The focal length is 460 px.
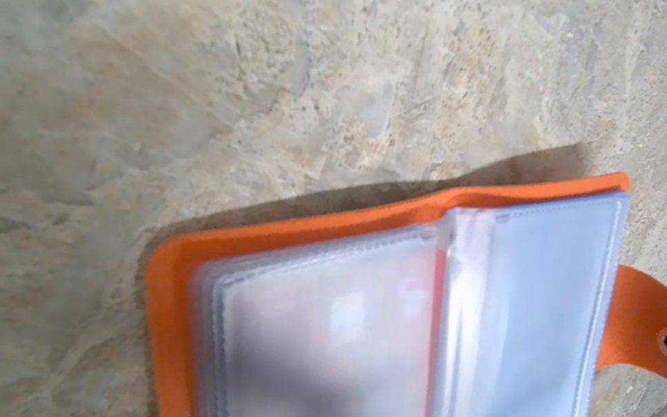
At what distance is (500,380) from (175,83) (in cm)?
11.0

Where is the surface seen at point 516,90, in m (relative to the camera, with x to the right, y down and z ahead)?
(0.051, -0.030, 0.130)

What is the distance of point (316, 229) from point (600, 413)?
0.670ft

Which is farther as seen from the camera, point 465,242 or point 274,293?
point 465,242

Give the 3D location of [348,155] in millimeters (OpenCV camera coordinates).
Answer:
(3, -10, 101)

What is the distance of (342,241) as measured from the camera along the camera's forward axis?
0.094m

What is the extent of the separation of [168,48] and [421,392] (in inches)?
3.57

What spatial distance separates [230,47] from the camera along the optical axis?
8.2 centimetres

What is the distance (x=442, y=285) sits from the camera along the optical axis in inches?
4.29

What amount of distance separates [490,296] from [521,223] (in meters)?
0.019

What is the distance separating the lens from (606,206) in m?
0.133

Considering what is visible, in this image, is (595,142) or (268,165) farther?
(595,142)

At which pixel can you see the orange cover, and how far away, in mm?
(168, 319), 82 mm

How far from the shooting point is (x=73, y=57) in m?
0.069

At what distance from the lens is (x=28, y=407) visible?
2.87 inches

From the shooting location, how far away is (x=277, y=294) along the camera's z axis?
0.285 feet

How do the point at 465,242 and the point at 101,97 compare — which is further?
the point at 465,242

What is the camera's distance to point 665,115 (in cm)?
18.8
